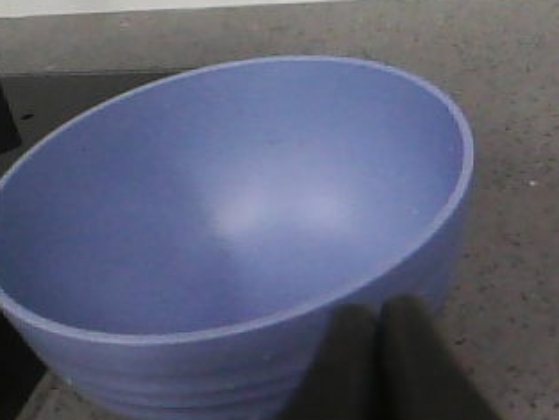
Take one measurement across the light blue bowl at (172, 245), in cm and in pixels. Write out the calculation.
Actual size ≈ 14.4 cm
Edges: (43, 360), (432, 88)
Size in the image = sqrt((432 - 43)^2 + (360 - 88)^2) = 475 px
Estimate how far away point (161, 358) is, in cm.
20.3
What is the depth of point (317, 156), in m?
0.33
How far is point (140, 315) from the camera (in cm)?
29.6
